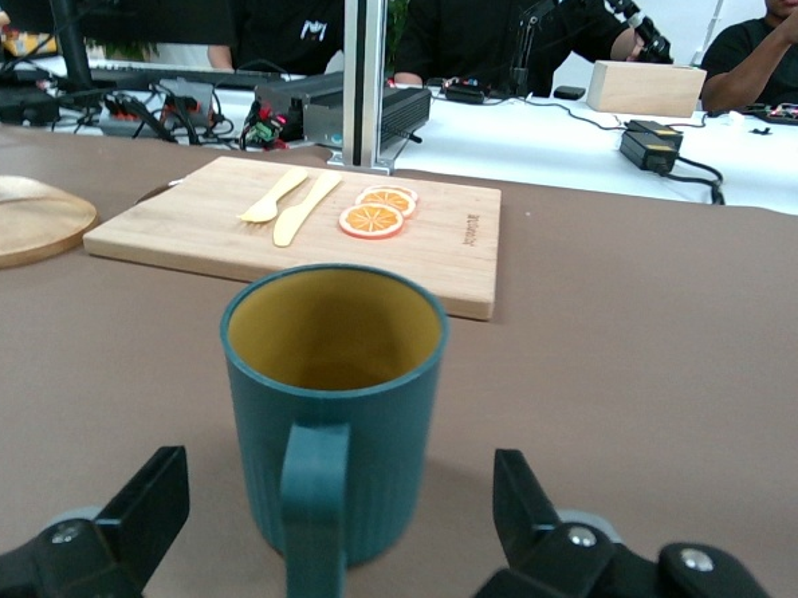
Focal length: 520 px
Q1. Does the cutting board at 188,229 lie closer than 22 cm to the tips of the claw?
A) No B) Yes
A1. A

Q2. Vertically, in the gripper's view, how far is the cup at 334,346 from the jaws' center line?
A) up by 2.8 cm B) down by 2.8 cm
A2. A

Q3. Please report the left/right offset of the cup from the gripper. Answer in cm.
A3. left by 0.7 cm

Q4. Tell me whether the jaws would still fall short of the cup once pushed 14 cm along their axis.
A) No B) Yes
A4. A

